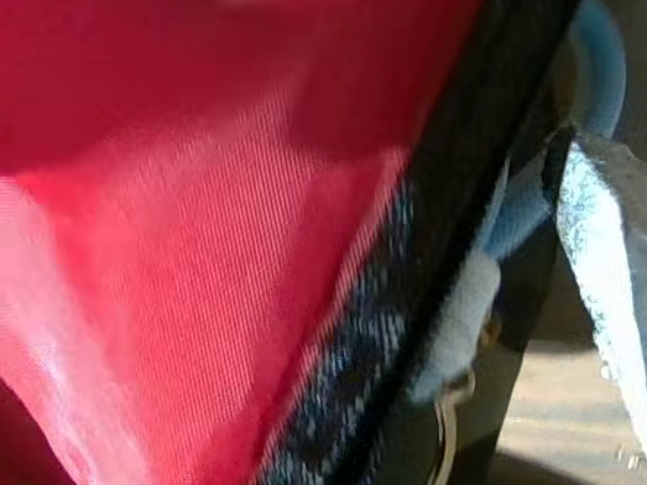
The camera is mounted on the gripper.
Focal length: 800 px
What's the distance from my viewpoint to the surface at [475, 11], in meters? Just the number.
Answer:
0.118
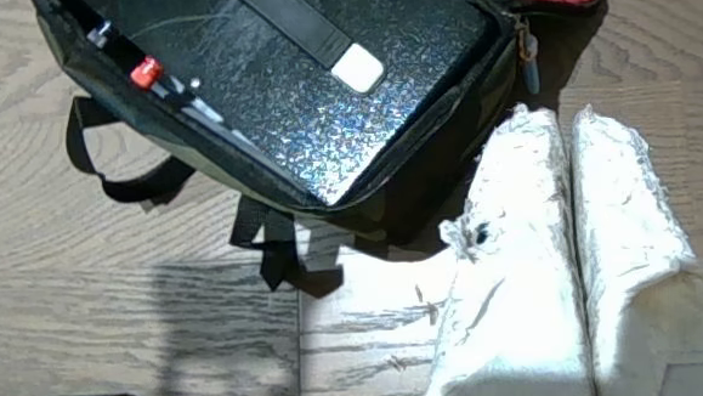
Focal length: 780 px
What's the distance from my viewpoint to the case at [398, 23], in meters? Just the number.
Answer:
0.536
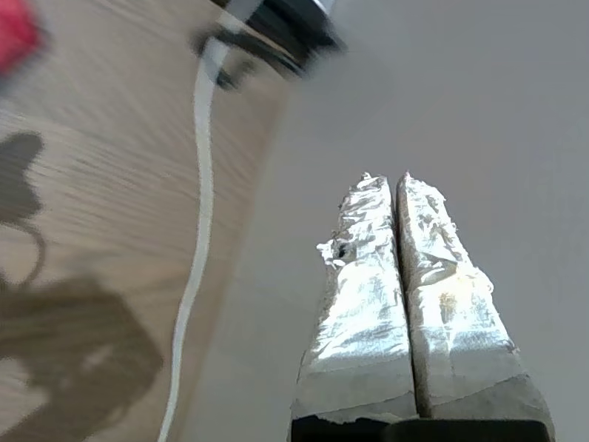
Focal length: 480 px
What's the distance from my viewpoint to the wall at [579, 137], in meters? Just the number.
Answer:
0.467
